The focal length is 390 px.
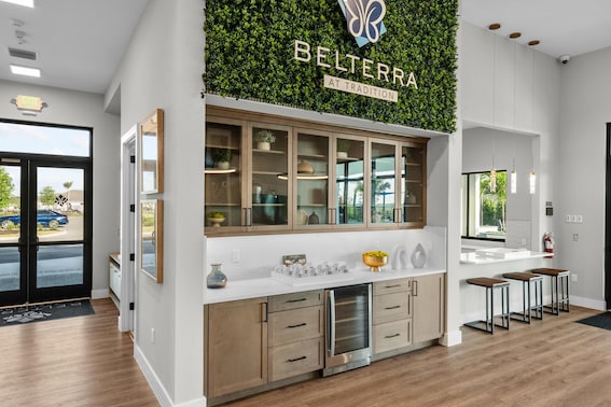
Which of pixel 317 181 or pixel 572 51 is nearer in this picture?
pixel 317 181

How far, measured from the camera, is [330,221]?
12.9 feet

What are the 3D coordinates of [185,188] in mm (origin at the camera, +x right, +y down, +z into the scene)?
(-858, -104, 2767)

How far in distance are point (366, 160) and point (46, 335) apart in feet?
14.0

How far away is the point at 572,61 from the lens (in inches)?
250

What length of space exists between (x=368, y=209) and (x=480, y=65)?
8.85 feet

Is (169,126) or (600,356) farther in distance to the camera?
(600,356)

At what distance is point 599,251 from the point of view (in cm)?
595

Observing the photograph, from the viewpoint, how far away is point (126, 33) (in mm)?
4251

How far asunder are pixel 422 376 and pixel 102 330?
3795mm

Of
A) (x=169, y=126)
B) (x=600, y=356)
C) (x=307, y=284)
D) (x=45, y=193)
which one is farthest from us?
(x=45, y=193)

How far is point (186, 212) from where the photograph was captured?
2784 mm

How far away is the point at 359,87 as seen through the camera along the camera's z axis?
143 inches

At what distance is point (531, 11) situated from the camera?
4.84 metres

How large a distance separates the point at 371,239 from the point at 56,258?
5.09 meters

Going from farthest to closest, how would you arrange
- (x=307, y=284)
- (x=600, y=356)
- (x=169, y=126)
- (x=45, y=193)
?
(x=45, y=193), (x=600, y=356), (x=307, y=284), (x=169, y=126)

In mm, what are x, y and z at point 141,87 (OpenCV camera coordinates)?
(-1588, -1123, 3731)

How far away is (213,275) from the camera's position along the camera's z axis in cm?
325

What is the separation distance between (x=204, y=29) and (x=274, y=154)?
4.03 ft

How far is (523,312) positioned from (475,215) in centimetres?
262

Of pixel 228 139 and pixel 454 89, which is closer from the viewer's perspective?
pixel 228 139

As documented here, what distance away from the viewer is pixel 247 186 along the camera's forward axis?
11.2ft

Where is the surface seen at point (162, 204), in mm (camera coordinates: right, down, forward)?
(-1130, 4, 3035)
